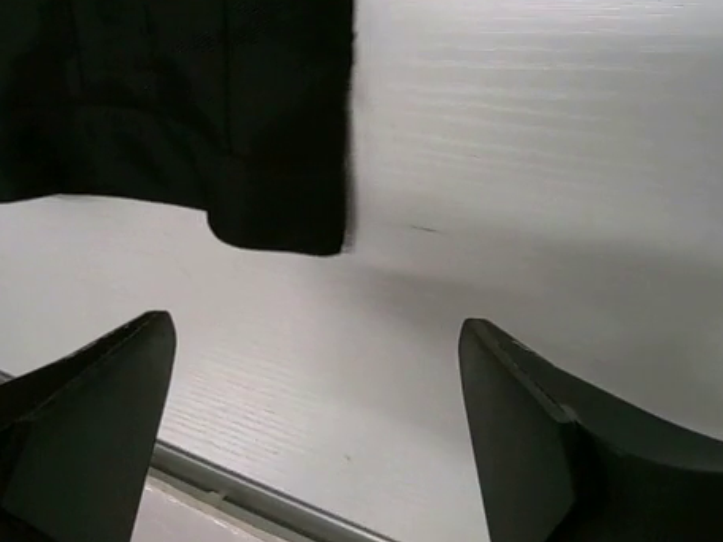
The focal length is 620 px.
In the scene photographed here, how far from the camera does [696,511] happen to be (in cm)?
5.5

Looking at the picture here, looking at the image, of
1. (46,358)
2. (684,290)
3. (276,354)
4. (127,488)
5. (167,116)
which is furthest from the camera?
(46,358)

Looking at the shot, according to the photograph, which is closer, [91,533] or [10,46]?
[91,533]

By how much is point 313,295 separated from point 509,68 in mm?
108

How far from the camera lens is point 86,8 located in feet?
0.696

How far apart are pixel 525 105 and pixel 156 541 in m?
0.355

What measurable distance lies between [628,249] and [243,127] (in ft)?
0.396

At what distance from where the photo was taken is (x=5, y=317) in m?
0.351

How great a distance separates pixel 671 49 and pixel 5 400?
0.151 meters

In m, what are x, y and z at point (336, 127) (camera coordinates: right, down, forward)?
(-0.008, -0.044, 0.188)

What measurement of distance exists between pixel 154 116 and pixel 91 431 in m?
0.146

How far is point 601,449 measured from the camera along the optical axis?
0.247 feet

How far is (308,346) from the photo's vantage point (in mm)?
243

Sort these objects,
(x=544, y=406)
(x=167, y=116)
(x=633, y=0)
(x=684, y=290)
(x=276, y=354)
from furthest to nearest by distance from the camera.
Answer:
(x=276, y=354) > (x=167, y=116) > (x=684, y=290) > (x=633, y=0) > (x=544, y=406)

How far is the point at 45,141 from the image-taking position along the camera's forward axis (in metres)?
0.248

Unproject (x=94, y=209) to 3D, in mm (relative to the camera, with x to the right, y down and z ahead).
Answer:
(-117, -27, 267)

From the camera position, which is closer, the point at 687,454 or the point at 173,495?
the point at 687,454

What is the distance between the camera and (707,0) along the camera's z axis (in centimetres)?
13.5

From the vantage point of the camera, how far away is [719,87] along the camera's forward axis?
141 mm

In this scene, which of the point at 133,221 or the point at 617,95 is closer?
the point at 617,95

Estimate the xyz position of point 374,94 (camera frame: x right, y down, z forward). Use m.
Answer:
(0.004, -0.051, 0.180)

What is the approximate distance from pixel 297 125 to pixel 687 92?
106 millimetres

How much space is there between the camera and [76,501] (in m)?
0.097
